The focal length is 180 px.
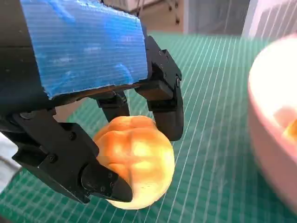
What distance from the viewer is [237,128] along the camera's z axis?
0.222m

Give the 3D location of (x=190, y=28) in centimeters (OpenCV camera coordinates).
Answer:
(37.0, -74.2, 159.1)

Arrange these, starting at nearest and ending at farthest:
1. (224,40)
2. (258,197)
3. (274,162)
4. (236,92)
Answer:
(274,162) < (258,197) < (236,92) < (224,40)

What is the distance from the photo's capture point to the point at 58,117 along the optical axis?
0.266 m

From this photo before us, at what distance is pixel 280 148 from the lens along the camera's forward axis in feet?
0.314

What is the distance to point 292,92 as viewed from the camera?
178mm

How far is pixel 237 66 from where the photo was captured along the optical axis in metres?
0.315

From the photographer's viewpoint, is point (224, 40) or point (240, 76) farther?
point (224, 40)

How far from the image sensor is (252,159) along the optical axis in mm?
192

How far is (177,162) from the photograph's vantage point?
19.8 cm

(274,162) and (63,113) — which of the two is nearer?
(274,162)

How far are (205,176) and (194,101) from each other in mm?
115

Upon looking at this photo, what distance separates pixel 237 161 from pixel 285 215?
57 millimetres

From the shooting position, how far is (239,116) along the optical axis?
0.235 metres

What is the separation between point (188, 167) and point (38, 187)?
16.1 centimetres

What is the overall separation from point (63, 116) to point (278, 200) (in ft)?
0.896

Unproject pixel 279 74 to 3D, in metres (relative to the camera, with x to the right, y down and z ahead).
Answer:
(0.123, -0.036, 0.169)

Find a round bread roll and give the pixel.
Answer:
[132,160]
